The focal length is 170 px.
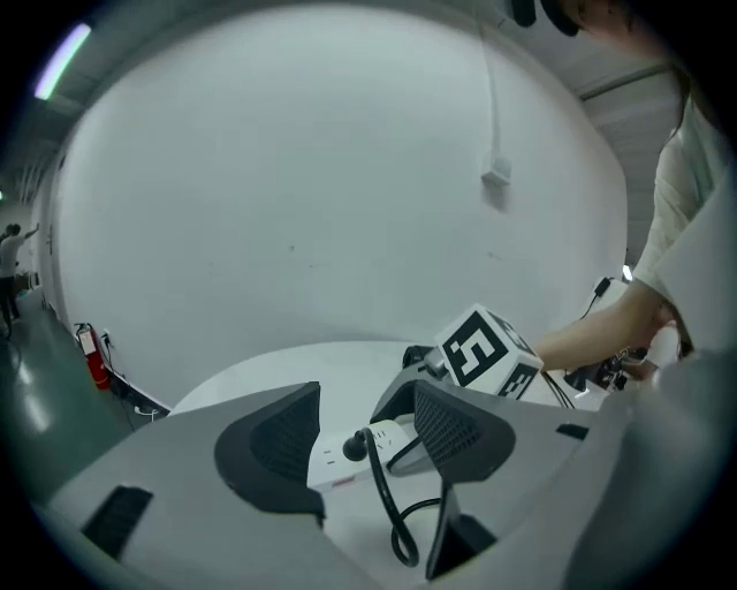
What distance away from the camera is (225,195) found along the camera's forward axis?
34.9 cm

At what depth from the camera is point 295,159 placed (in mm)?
352

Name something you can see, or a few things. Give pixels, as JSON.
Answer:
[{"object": "plug", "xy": [357, 448]}]

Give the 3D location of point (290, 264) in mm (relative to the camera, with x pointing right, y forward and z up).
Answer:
(-203, 420, 80)

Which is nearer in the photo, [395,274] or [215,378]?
[215,378]

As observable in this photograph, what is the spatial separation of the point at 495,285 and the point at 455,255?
0.199 m

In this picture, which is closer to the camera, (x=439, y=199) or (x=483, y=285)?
(x=439, y=199)

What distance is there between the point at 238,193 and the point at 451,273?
62.9cm

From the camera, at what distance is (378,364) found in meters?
0.388

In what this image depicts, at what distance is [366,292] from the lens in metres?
0.461

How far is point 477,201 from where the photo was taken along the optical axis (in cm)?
42.5

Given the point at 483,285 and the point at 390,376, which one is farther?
the point at 483,285

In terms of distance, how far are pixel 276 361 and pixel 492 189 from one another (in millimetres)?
733

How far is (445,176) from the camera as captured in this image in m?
0.399

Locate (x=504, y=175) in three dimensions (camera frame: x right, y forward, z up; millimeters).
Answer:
(394, 370, 350)

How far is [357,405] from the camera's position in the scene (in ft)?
0.903

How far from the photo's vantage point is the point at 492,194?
42.4cm

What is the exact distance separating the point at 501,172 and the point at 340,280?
0.561 m
